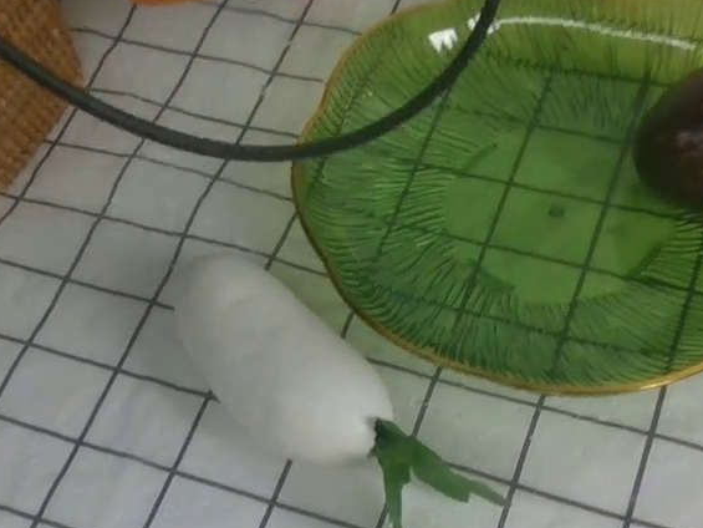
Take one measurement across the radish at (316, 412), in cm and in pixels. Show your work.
Real size ≈ 5.3 cm
Opposite edges: (279, 452), (366, 359)
Size in the image = √((366 - 279)² + (452 - 359)²) = 127 px
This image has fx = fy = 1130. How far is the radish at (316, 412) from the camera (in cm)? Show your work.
Distance = focal length × real size / size in the image = 1130 × 5.3 / 127 = 47.2 cm
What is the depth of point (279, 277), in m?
0.54
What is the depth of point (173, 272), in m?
0.55
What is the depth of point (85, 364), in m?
0.53
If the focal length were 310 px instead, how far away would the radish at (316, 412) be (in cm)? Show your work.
Distance = focal length × real size / size in the image = 310 × 5.3 / 127 = 12.9 cm
